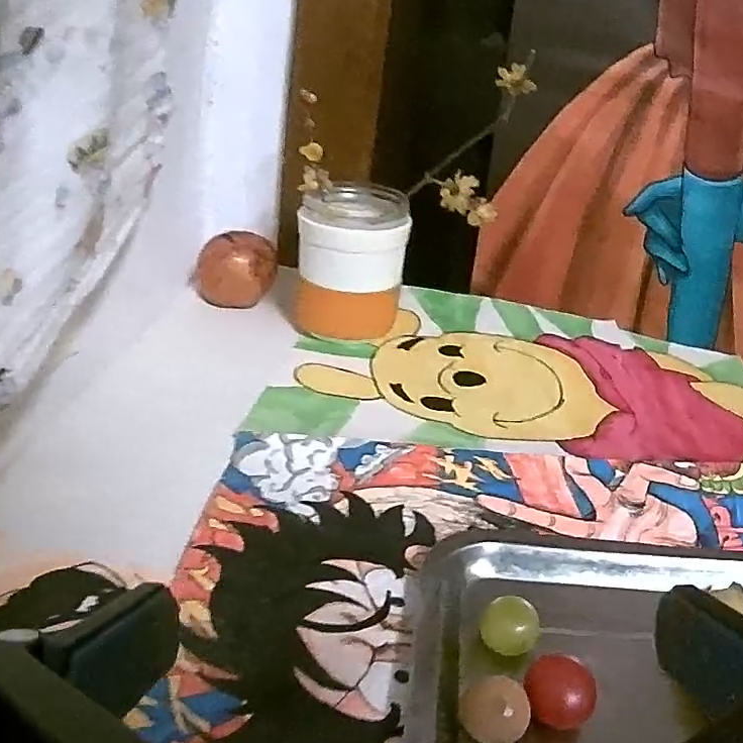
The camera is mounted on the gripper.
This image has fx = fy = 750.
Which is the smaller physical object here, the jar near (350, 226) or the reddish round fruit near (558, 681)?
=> the reddish round fruit
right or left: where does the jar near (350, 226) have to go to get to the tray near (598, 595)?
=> right
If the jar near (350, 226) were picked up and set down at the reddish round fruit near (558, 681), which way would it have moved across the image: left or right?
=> right
